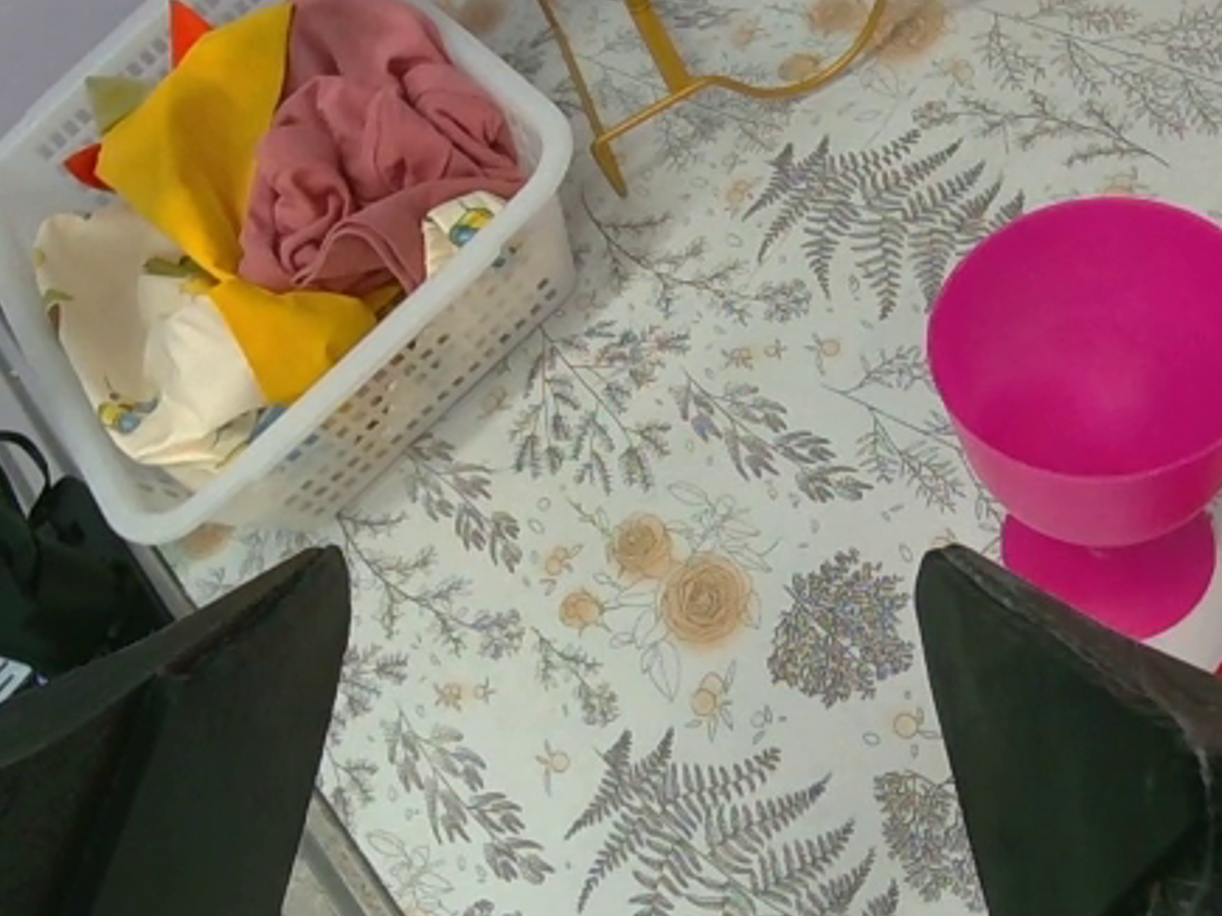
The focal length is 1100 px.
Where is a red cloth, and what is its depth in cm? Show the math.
Pixel: (383, 133)
Edges: (361, 294), (422, 14)
Apparent size = sqrt((422 - 361)**2 + (294 - 14)**2) = 287 px
Real size ~ 13.8 cm
Depth = focal length * real size / apparent size = 1100 * 13.8 / 287 = 52.9 cm
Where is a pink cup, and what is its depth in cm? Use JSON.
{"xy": [1108, 335], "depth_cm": 33.9}
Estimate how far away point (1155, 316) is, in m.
0.320
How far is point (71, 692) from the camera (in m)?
0.094
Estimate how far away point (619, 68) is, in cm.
63.1
